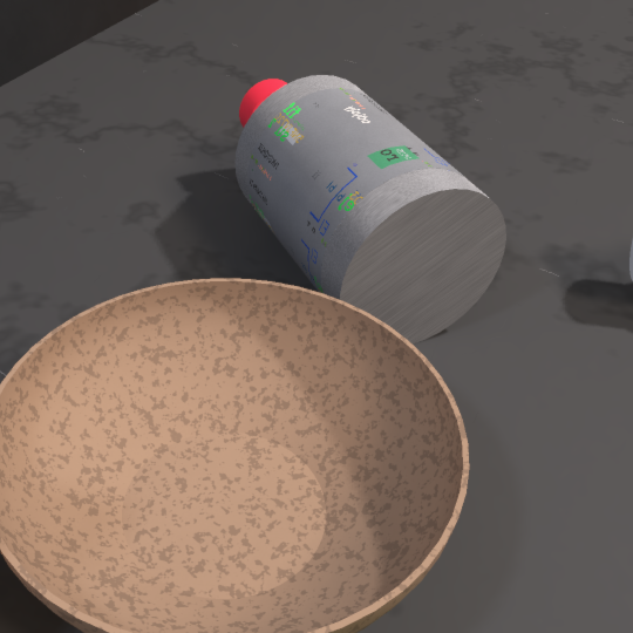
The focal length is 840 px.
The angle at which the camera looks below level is 39°.
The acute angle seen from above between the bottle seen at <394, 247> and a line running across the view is 64°.
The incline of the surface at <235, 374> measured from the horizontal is 35°.
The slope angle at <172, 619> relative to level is 33°.
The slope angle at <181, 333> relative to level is 52°.
